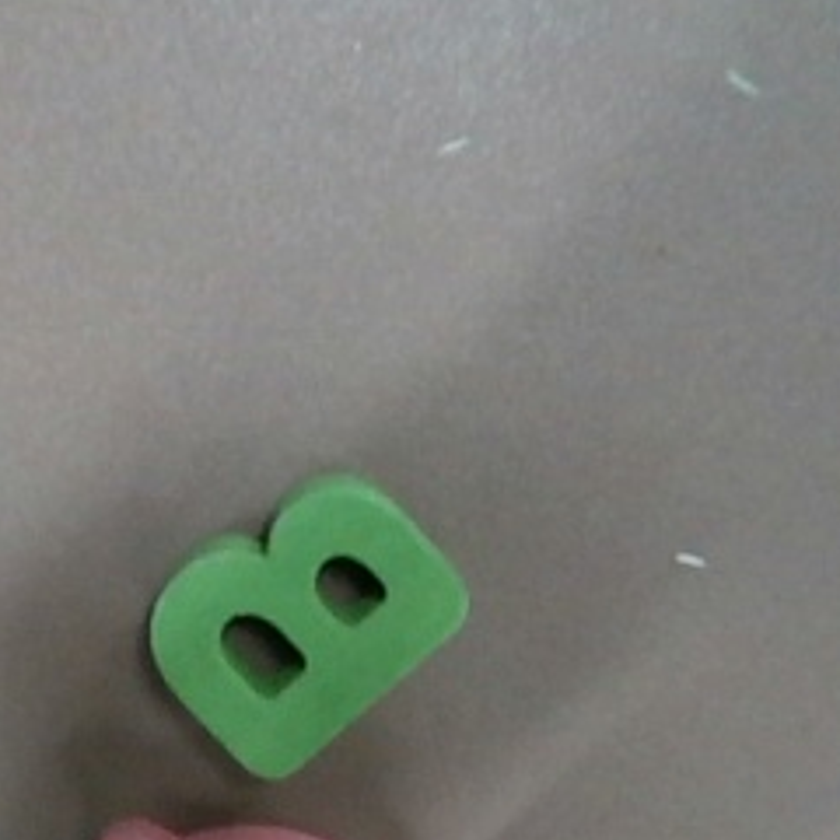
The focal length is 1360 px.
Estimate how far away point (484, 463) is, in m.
0.149
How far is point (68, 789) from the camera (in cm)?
15.5
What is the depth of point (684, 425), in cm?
14.8
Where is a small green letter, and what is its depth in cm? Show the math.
Position in the image: (281, 642)
Edge pixels: (194, 710), (408, 519)
Size in pixels = sqrt((408 - 194)**2 + (710 - 519)**2) = 287 px
Physical size ~ 3.1 cm
Depth = focal length * physical size / size in pixels = 1360 * 3.1 / 287 = 14.7 cm
